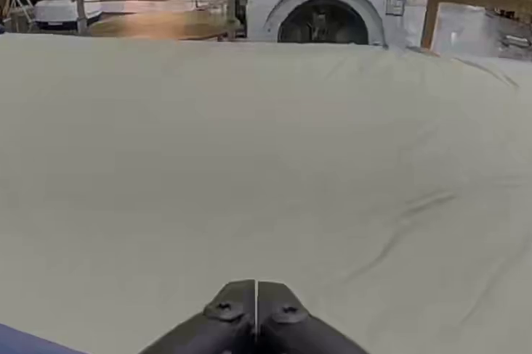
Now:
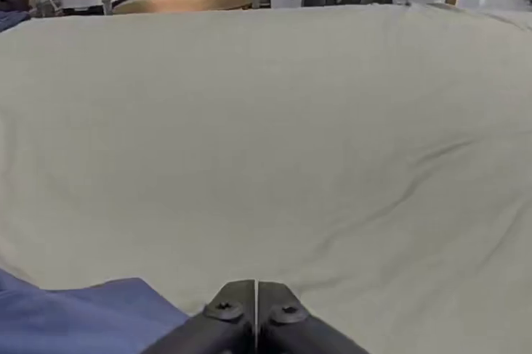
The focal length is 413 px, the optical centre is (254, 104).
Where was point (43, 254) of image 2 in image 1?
[15, 297]
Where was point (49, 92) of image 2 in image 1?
[21, 116]
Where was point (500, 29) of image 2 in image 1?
[477, 76]
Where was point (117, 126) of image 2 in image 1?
[91, 161]
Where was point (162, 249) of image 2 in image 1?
[140, 300]
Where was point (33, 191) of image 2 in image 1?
[3, 226]
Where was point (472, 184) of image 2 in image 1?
[452, 240]
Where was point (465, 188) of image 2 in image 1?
[445, 244]
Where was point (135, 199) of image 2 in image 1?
[111, 243]
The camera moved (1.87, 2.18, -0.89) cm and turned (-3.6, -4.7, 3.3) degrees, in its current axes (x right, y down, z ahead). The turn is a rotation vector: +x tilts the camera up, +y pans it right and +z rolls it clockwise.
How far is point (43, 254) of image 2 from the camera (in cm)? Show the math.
Same point in image 1: (15, 297)
Lens distortion: too large to triangulate
Depth by eye ~ 32.0 cm
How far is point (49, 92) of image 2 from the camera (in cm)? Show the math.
Same point in image 1: (21, 116)
Lens distortion: too large to triangulate
Depth by eye ~ 65.2 cm
